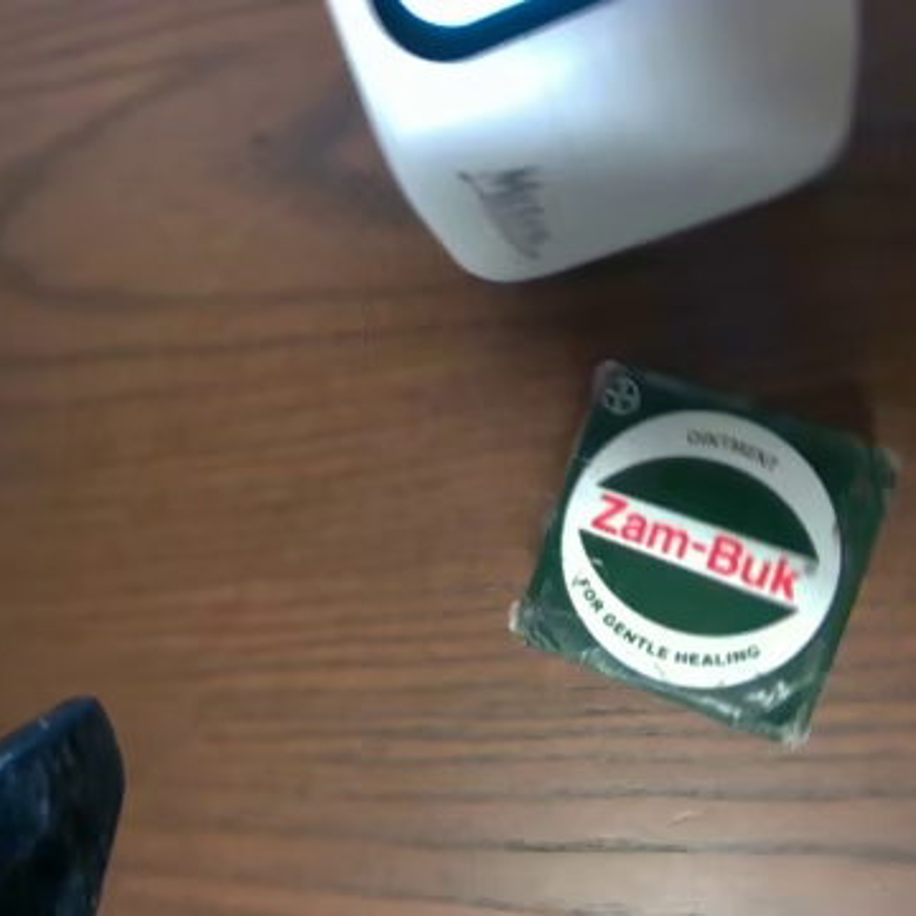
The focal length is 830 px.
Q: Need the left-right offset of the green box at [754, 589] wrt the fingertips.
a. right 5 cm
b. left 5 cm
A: a. right 5 cm
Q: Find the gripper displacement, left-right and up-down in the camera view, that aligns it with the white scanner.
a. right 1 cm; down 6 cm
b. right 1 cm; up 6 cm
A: b. right 1 cm; up 6 cm
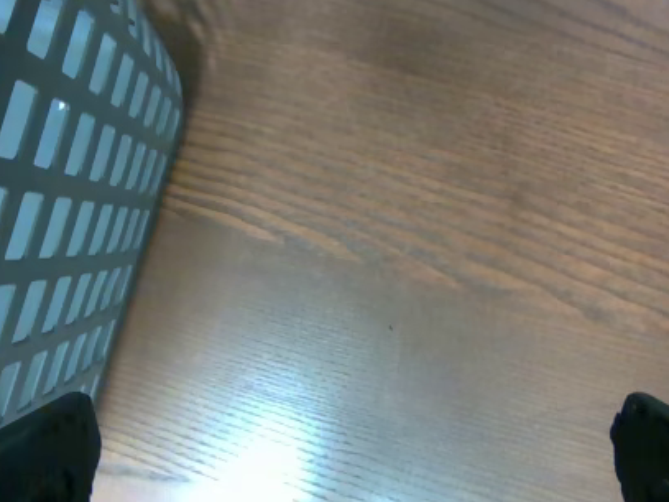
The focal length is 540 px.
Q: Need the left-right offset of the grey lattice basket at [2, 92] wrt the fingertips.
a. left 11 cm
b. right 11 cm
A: a. left 11 cm
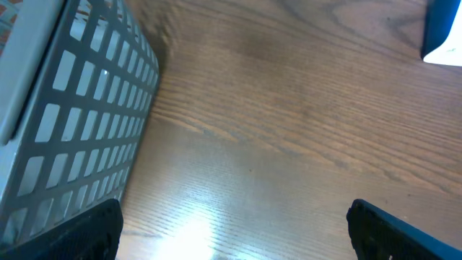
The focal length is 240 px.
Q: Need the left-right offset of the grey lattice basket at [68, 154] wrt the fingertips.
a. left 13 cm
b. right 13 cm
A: a. left 13 cm
